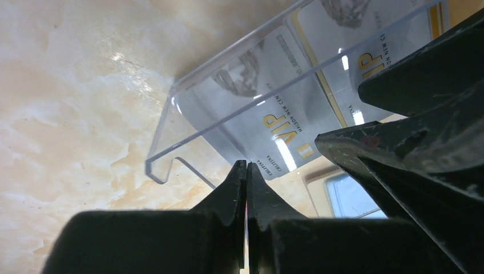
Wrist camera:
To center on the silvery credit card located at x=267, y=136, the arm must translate right.
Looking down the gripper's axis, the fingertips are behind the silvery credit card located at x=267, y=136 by 0.6 in.
